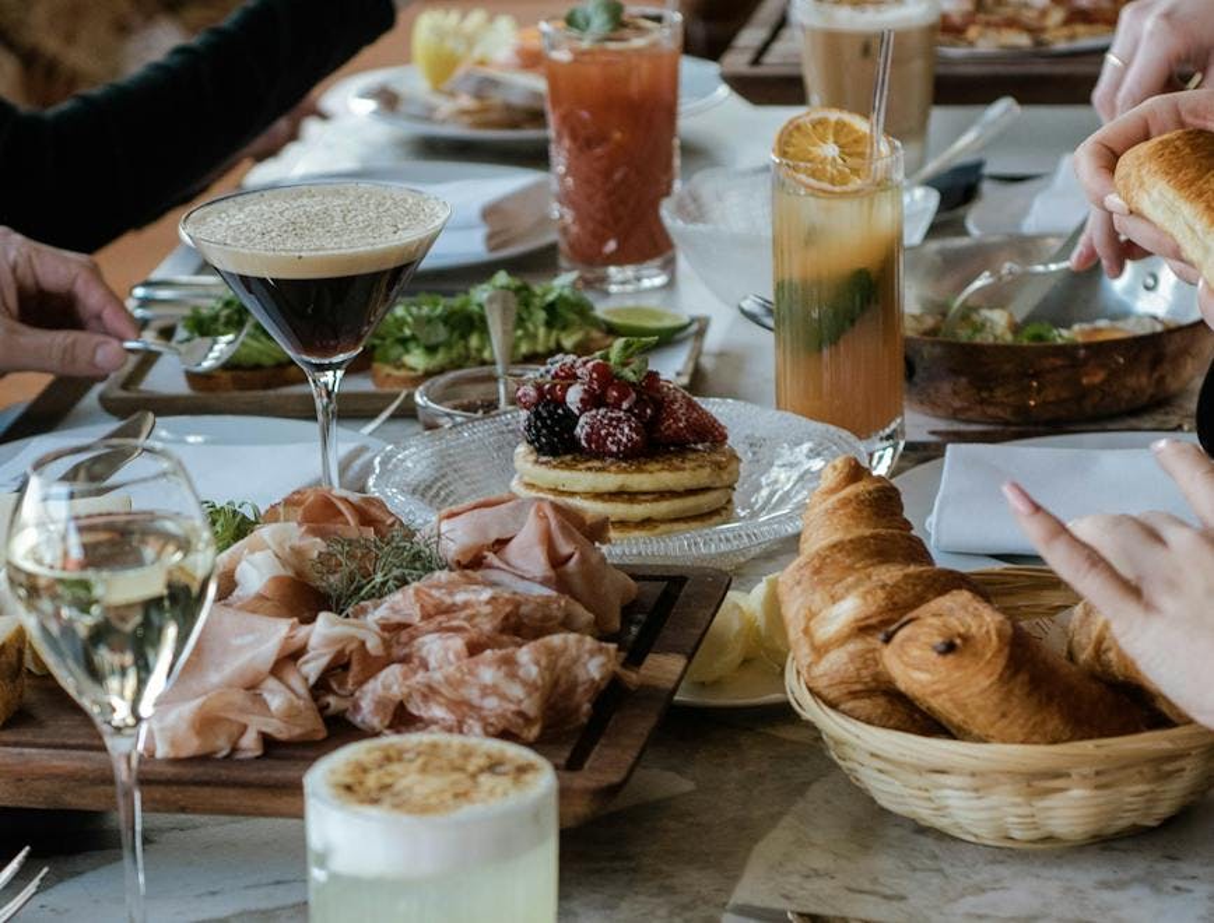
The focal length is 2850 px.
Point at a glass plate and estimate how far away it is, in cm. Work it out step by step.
Location: (725, 544)
Endpoints: (372, 473), (863, 460)
Span in pixels = sqrt((863 - 372)^2 + (473 - 460)^2) = 491 px
Real span: about 24.9 cm
Distance = focal length * real span / span in pixels = 2850 * 24.9 / 491 = 144.5 cm
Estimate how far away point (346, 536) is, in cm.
124.3
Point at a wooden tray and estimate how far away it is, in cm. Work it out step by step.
Location: (297, 399)
Endpoints: (100, 399), (695, 361)
Span in pixels = sqrt((695 - 100)^2 + (399 - 361)^2) = 596 px
Real span: about 34.2 cm
Distance = focal length * real span / span in pixels = 2850 * 34.2 / 596 = 163.5 cm
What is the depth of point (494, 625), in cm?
115.2
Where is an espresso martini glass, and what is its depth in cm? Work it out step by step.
Location: (318, 270)
Endpoints: (306, 183), (337, 485)
Span in pixels = sqrt((337 - 306)^2 + (485 - 183)^2) = 304 px
Real span: about 14.8 cm
Distance = focal length * real span / span in pixels = 2850 * 14.8 / 304 = 138.8 cm
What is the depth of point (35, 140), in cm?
204.1
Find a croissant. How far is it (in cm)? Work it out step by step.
Location: (858, 593)
Endpoints: (849, 456), (866, 722)
Span in pixels = sqrt((866 - 849)^2 + (722 - 456)^2) = 267 px
Real span: about 10.6 cm
Distance = focal length * real span / span in pixels = 2850 * 10.6 / 267 = 113.1 cm
